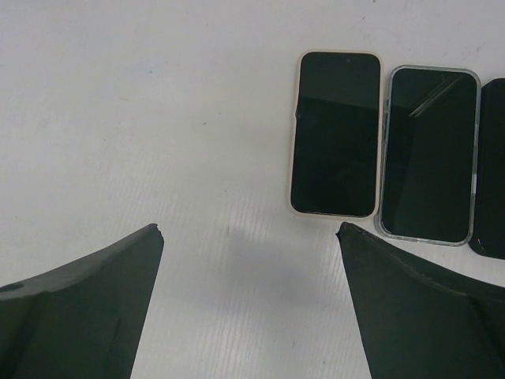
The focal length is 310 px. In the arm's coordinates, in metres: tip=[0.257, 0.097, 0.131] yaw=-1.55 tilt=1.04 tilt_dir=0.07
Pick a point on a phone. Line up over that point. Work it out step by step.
Phone: at (337, 114)
Spot straight below the gripper: (264, 235)
Error right in the image ≈ 0.065 m
Error up in the image ≈ 0.104 m
Image right, in the arm's axes = (cos(yaw), sin(yaw)) = (cos(-1.55), sin(-1.55)) = (0.021, -1.000)
Image up, in the arm's axes = (-sin(yaw), cos(yaw)) = (1.000, 0.021)
Move = error right × image right + error up × image up = 0.065 × (0.021, -1.000) + 0.104 × (1.000, 0.021) = (0.105, -0.063) m
New position = tip + move = (0.257, 0.097) + (0.105, -0.063) = (0.362, 0.034) m
Length of the move = √(0.105² + (-0.063)²) = 0.122 m
Lined up already (within 0.02 m)? 0.122 ≥ 0.02, so no
